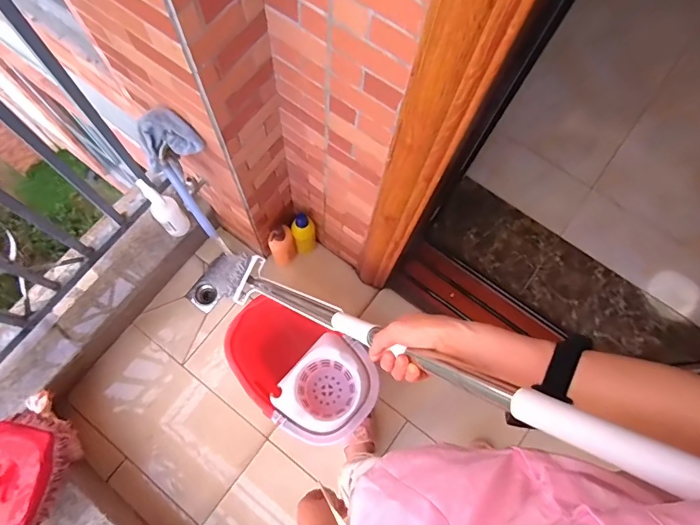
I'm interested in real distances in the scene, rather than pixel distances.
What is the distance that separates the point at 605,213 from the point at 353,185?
3.361 ft

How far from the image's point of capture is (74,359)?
1231mm

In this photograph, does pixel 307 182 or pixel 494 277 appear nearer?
pixel 307 182

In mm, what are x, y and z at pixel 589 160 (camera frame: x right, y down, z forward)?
(1092, -468, 2151)

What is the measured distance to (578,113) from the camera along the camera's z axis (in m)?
2.079

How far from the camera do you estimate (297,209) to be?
1.466m

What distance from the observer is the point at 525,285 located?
150.9 centimetres

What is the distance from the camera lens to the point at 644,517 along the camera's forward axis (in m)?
0.210

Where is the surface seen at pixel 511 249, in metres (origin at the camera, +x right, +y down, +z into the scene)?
(0.540, -0.041, 1.550)

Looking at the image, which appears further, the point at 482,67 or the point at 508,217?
the point at 508,217

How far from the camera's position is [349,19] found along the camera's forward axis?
0.606 m

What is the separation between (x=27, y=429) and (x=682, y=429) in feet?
4.026

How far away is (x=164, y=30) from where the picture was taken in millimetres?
592

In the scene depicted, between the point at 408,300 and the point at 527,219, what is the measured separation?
514 millimetres

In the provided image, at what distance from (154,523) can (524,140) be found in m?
2.154

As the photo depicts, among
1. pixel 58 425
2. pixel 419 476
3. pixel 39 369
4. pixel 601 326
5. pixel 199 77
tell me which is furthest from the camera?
pixel 601 326

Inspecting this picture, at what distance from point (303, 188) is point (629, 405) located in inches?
38.75

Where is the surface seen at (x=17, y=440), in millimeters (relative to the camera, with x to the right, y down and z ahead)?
(-790, 425, 983)

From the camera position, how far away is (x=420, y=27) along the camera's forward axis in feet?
1.795

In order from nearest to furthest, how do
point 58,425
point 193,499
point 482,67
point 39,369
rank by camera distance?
point 482,67 → point 58,425 → point 39,369 → point 193,499

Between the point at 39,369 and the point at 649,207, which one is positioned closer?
the point at 39,369

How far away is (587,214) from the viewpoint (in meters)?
1.571

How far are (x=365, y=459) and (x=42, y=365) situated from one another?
941 mm
